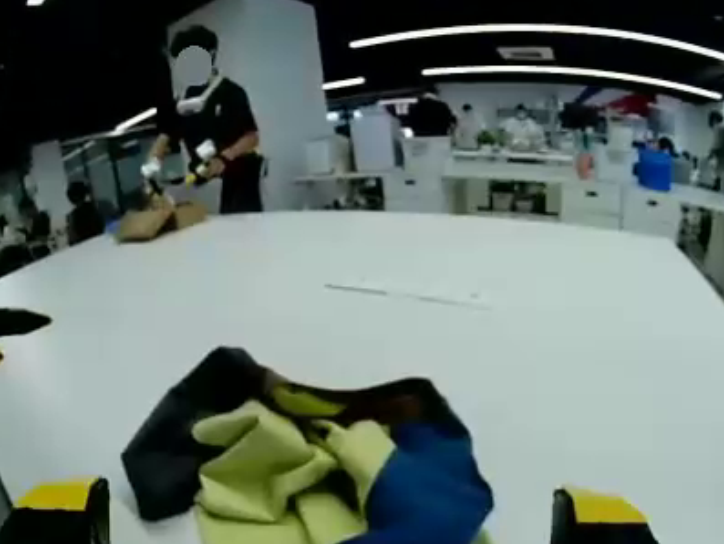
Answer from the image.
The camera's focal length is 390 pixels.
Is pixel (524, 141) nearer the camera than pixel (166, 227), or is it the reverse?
Pixel (166, 227).

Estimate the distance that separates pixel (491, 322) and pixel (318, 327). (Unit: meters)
Approx. 0.23 m.

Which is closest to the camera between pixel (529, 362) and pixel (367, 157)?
Pixel (529, 362).

